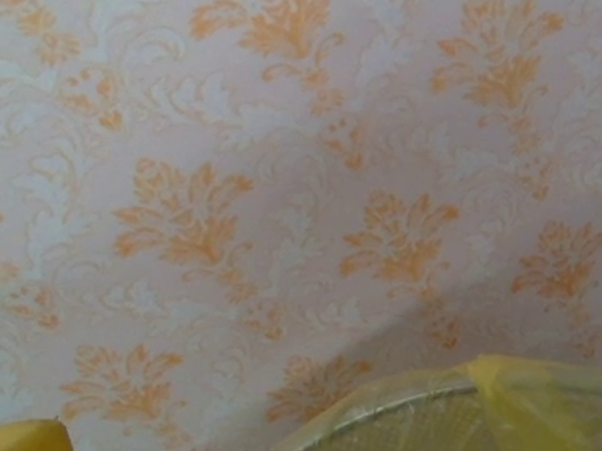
> Of the bin at pixel (335, 427) and the point at (262, 346), which one is farther from the camera?
The point at (262, 346), by depth.
> How far is the point at (10, 37) located from the point at (13, 304)?
Just about 109mm.
> Which has more distance from the camera: the point at (373, 157) or the point at (10, 37)?
The point at (373, 157) is the farther one.
> Please determine how far apart the point at (549, 214) and the bin at pixel (335, 427) are.
~148mm
